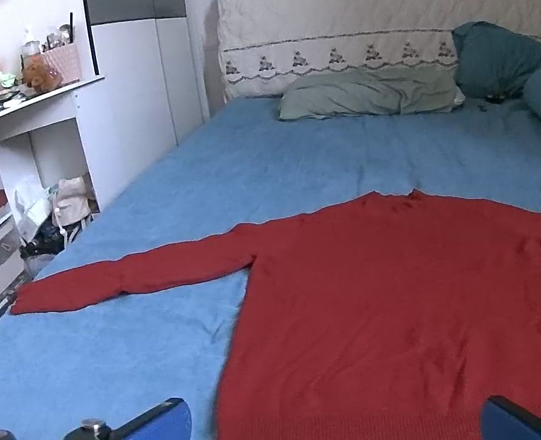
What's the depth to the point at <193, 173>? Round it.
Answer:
Somewhere near 45 inches.
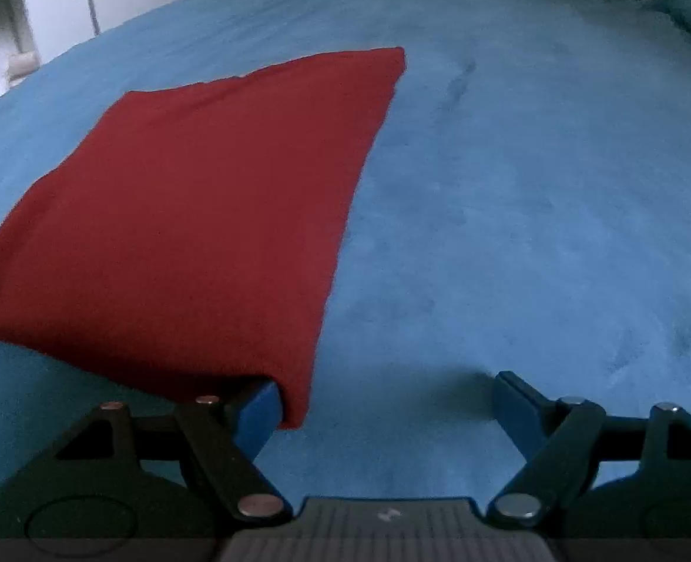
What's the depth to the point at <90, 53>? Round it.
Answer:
Somewhere near 18 inches.
